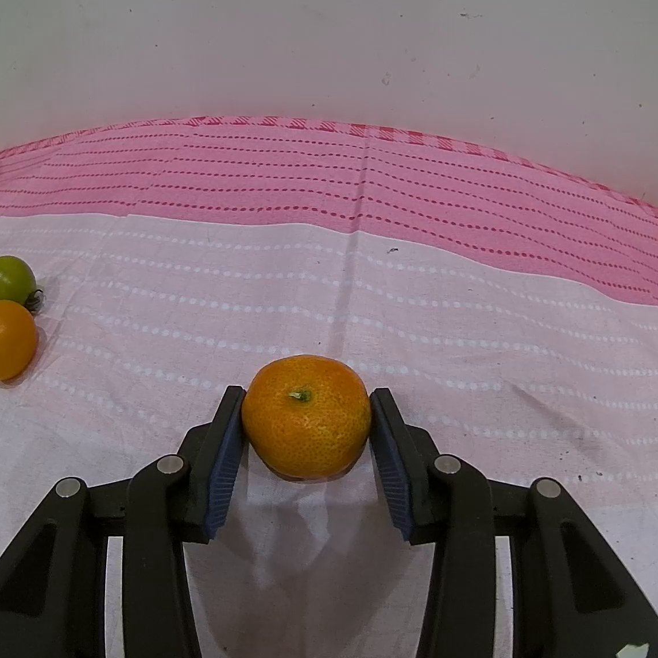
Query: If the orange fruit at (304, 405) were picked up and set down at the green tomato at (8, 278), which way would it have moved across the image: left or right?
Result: left
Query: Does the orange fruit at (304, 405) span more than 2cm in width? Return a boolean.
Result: true
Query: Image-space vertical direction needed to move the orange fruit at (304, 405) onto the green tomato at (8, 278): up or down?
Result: up
